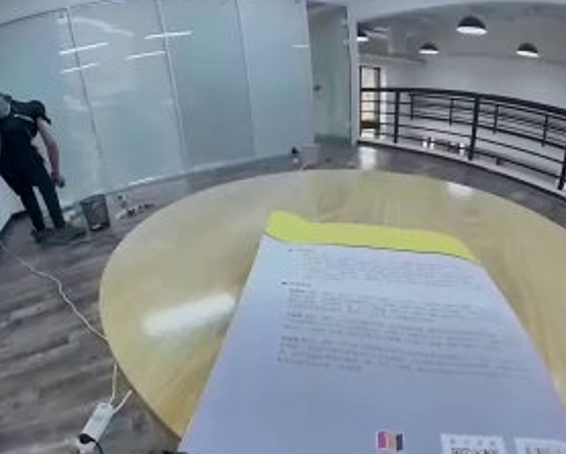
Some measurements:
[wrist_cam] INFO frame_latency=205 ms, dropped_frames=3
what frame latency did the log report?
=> 205 ms
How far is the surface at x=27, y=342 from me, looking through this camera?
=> Approx. 104.7 centimeters.
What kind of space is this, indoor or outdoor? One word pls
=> Indoor
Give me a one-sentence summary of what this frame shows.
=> A white printed item with a yellow edge is in front of a round light-wood table, with a person in dark clothes standing at the left near frosted glass panels and a black railing at the right.
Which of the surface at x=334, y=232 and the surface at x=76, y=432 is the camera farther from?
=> The surface at x=76, y=432.
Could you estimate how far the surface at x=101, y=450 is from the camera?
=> Approx. 64.2 centimeters.
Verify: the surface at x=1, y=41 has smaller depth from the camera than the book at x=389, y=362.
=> No.
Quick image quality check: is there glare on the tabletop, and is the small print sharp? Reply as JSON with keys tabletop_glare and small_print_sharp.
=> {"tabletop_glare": true, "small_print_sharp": false}
